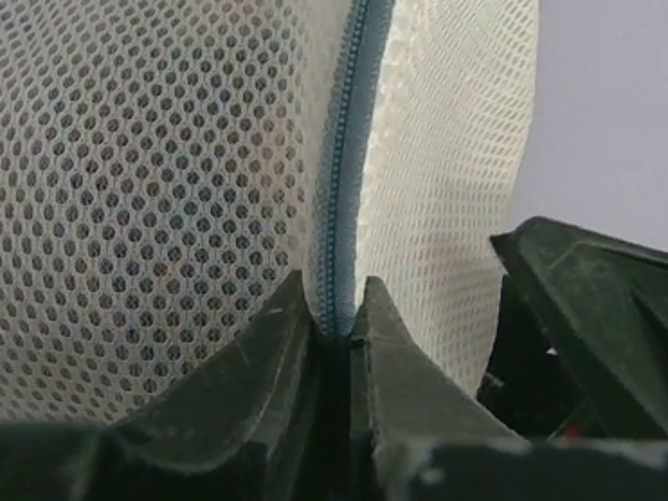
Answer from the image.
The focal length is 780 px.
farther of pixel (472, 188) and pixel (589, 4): pixel (589, 4)
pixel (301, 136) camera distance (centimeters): 14.6
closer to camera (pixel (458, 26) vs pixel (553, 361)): pixel (458, 26)
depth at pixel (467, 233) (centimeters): 21.3
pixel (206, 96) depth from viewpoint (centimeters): 15.5
